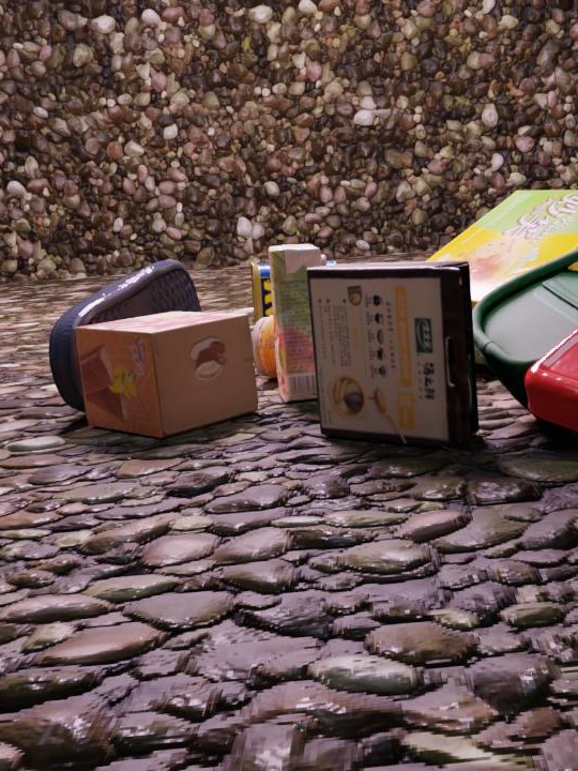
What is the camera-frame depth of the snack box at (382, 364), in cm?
62.7
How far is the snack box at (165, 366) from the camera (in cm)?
74.1
